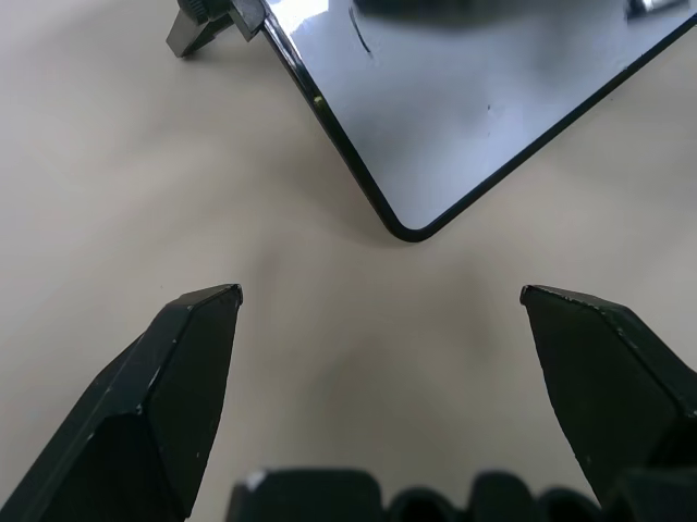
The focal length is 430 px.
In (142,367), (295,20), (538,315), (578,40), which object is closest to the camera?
(142,367)

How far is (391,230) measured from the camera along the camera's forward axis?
0.522ft

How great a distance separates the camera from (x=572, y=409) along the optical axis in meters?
0.08

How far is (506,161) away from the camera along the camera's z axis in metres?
0.17

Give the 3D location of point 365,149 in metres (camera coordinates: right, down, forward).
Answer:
(0.006, -0.041, 0.153)

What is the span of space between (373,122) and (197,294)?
94 millimetres

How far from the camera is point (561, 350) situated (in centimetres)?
8.7

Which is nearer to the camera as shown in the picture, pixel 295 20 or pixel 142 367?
pixel 142 367

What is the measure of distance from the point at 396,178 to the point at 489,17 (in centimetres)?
7.2

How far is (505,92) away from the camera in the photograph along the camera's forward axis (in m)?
0.17

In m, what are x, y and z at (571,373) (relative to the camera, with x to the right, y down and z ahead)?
(0.043, 0.021, 0.083)

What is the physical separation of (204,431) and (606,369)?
0.07m

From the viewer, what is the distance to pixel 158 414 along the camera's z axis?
61 millimetres

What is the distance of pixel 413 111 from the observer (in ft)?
0.52

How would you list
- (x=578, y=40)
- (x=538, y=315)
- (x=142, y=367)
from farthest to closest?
1. (x=578, y=40)
2. (x=538, y=315)
3. (x=142, y=367)

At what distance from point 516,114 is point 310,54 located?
3.36 inches

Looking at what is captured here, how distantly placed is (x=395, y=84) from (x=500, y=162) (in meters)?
0.05

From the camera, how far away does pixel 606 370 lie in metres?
0.07

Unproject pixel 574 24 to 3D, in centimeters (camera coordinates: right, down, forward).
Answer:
(9.4, -9.9, 17.5)

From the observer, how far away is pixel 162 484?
0.06 m

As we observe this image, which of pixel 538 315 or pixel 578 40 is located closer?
pixel 538 315

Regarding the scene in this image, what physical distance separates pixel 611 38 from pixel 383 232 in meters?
0.13

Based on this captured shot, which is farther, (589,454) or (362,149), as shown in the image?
(362,149)
